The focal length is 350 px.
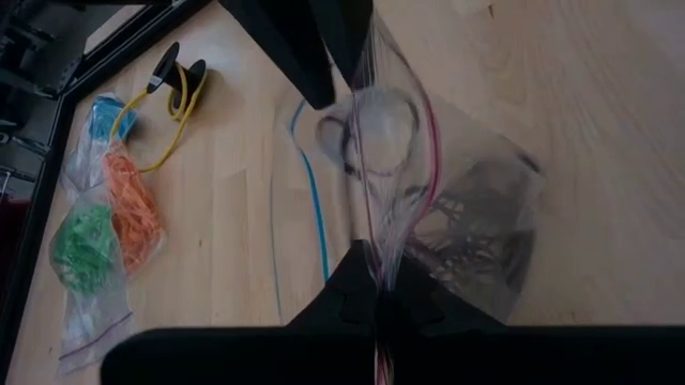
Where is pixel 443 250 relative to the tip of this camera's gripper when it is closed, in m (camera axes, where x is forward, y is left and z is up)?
(0.095, -0.048, -0.013)

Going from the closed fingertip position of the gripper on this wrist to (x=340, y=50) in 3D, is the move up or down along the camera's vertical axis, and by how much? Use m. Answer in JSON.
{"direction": "up", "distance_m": 0.062}

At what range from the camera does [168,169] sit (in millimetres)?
387

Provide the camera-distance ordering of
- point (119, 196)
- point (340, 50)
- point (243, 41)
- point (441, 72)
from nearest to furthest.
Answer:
1. point (340, 50)
2. point (441, 72)
3. point (119, 196)
4. point (243, 41)

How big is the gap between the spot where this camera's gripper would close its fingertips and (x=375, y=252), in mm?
15

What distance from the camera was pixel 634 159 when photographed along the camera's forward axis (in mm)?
178

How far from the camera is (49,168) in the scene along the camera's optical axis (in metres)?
0.531

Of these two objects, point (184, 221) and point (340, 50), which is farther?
point (184, 221)

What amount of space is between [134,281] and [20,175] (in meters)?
1.066

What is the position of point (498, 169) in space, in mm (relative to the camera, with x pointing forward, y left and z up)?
(209, -93, 16)

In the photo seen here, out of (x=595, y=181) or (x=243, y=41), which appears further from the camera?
(x=243, y=41)

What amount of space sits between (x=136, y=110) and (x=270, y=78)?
9.54 inches

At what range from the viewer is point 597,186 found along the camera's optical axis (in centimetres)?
18.2

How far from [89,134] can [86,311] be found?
0.241m

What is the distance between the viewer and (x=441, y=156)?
22.6 cm

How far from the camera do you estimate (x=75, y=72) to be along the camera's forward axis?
0.591 meters

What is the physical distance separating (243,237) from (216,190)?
67mm

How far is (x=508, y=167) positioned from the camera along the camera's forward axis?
0.207m

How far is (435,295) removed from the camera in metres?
0.070

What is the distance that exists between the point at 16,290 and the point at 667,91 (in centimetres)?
68.8

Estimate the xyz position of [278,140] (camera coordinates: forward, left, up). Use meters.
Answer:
(0.315, 0.060, 0.050)

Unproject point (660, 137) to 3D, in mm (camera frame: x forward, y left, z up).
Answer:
(176, -162, 30)

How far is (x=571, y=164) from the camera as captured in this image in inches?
7.55

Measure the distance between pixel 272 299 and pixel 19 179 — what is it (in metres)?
1.251

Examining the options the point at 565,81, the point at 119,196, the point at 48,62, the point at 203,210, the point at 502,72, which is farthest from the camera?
the point at 48,62

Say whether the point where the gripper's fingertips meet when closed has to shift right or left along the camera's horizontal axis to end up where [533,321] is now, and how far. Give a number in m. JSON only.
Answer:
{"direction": "right", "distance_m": 0.087}

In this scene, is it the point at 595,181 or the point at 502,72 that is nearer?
the point at 595,181
